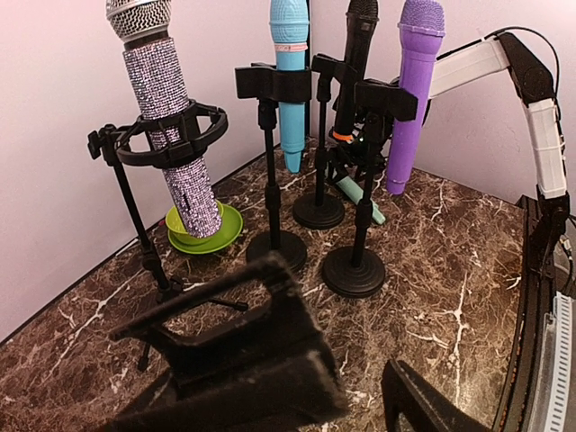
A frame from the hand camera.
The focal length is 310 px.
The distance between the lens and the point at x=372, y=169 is 38 centimeters.
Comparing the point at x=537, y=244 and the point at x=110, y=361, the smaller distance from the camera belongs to the point at x=110, y=361.
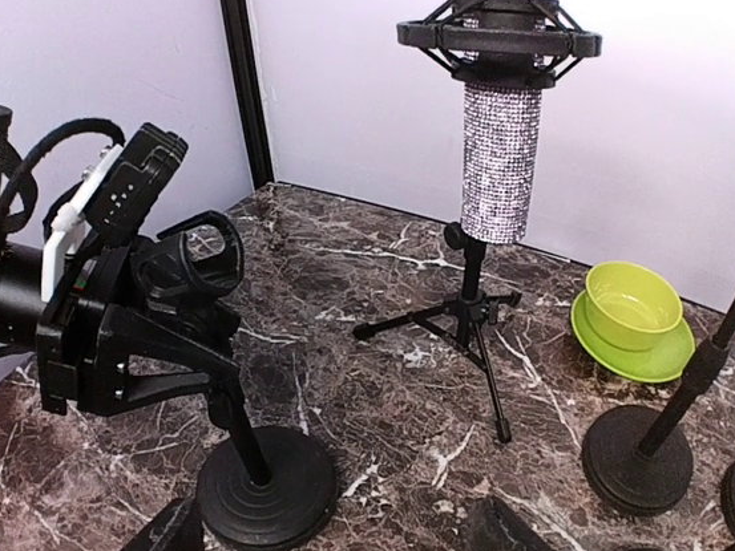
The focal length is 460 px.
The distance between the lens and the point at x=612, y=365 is 40 centimeters.
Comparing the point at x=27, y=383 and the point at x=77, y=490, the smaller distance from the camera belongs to the point at x=77, y=490.
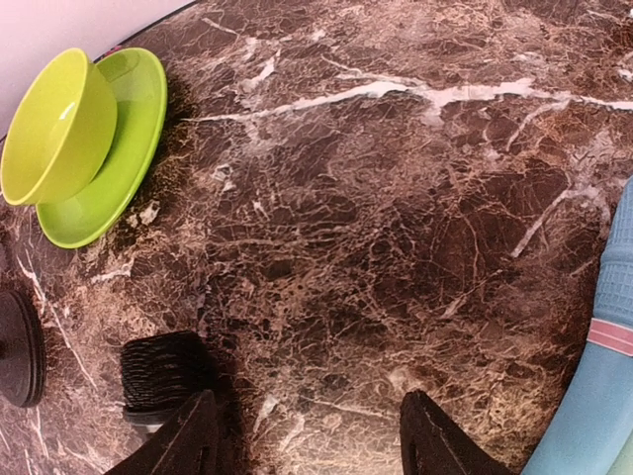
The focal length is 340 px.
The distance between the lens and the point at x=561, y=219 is 12 centimeters.
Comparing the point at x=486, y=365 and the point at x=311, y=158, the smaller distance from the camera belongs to the point at x=486, y=365.
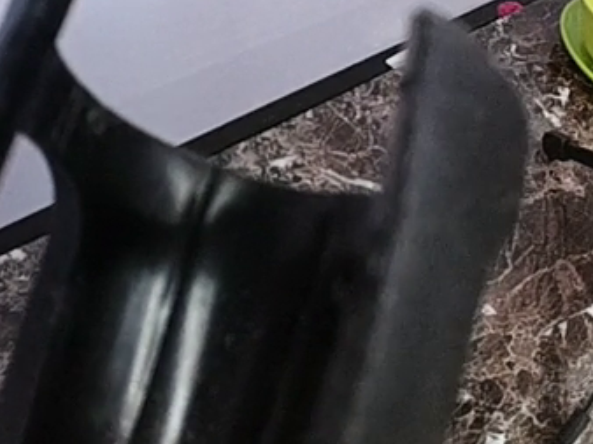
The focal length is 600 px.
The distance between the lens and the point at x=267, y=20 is 35 centimeters.
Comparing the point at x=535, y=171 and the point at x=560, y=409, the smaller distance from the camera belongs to the point at x=560, y=409.
